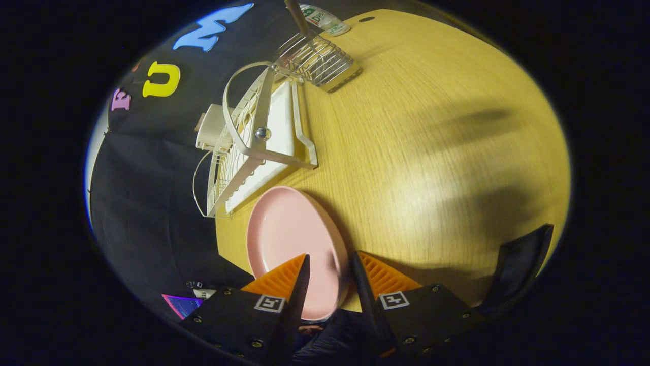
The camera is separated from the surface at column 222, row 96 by 55.6 centimeters.
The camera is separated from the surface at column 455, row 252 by 8.1 centimeters.
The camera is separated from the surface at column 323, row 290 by 14.7 centimeters.
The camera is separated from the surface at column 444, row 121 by 9.4 centimeters.
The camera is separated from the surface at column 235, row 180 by 17.7 centimeters.
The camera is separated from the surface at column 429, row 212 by 10.0 centimeters.
